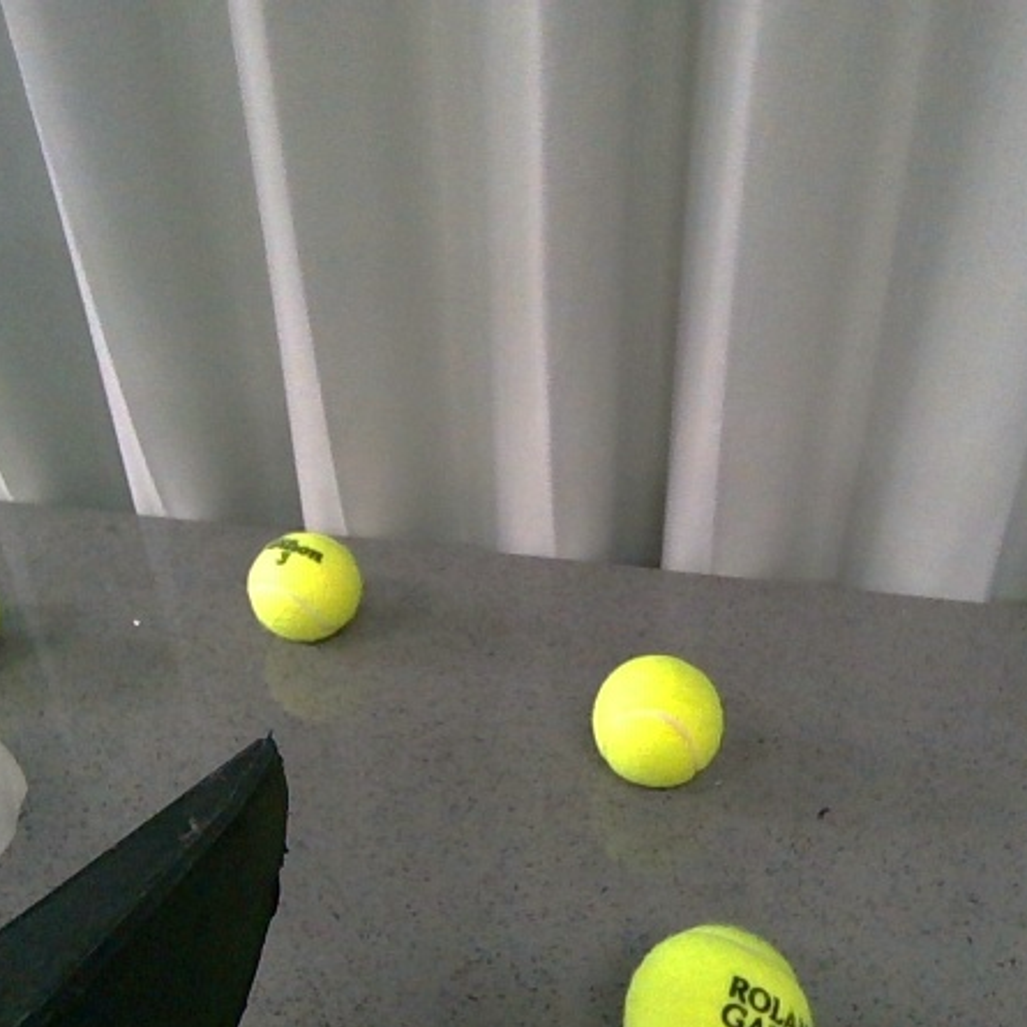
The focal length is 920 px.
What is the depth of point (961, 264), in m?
0.550
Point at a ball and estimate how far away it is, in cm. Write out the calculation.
Position in the image: (718, 1016)
Opposite edges: (624, 1016), (813, 1016)
Size in pixels = 813 - 624 = 189 px
Real size ≈ 6.8 cm
Distance = focal length * real size / size in pixels = 920 * 6.8 / 189 = 33.1 cm
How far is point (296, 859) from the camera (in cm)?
43.8
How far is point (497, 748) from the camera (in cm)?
51.1
